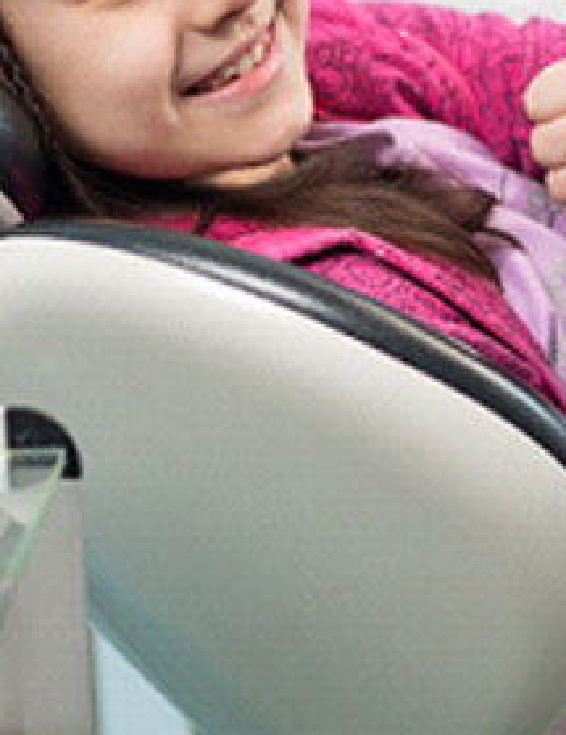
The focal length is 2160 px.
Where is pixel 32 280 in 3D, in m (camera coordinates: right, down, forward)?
(-0.10, -0.03, 0.82)

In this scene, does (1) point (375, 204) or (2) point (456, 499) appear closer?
(2) point (456, 499)

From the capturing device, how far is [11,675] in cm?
84

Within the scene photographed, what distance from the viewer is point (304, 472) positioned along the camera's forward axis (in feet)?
2.68

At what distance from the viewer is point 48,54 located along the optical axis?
3.36 ft

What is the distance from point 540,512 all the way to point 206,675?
204 mm

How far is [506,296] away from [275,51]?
170 mm

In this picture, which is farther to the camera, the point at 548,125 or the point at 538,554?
the point at 548,125

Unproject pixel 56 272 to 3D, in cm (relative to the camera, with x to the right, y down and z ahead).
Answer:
(-9, -4, 82)

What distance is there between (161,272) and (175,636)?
21cm

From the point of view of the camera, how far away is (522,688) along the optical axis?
87 centimetres

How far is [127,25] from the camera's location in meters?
1.02

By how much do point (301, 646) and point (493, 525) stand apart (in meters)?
0.11

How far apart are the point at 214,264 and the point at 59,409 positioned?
0.10 meters

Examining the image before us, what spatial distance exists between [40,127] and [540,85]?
0.24 m

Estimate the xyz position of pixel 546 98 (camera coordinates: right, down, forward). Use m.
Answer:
(0.12, -0.13, 1.02)

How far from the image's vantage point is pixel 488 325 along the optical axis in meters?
0.99

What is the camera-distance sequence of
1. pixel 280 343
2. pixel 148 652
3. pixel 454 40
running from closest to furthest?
pixel 280 343
pixel 148 652
pixel 454 40

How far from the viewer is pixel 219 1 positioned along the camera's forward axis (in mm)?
1035

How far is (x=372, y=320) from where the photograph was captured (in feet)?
2.62

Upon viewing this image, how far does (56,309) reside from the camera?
82 cm

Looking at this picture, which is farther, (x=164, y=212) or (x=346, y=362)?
(x=164, y=212)

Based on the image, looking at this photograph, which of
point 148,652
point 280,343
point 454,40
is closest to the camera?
point 280,343
